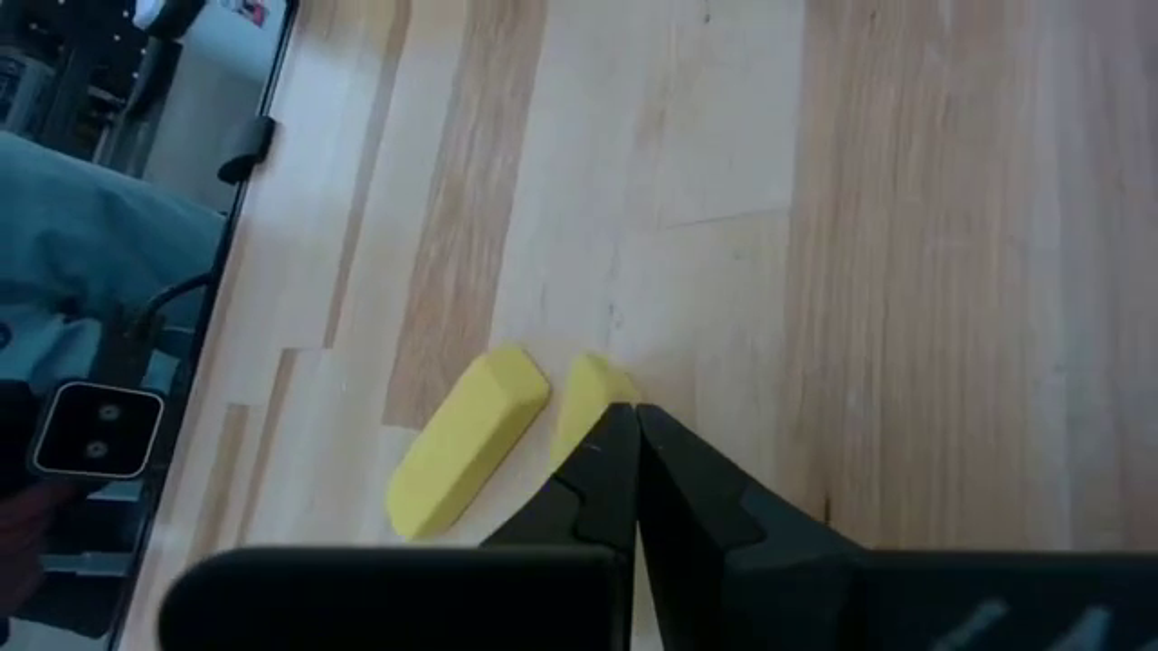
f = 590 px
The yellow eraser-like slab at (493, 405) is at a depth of 149 millimetres.
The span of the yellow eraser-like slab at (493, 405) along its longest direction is 61 millimetres.
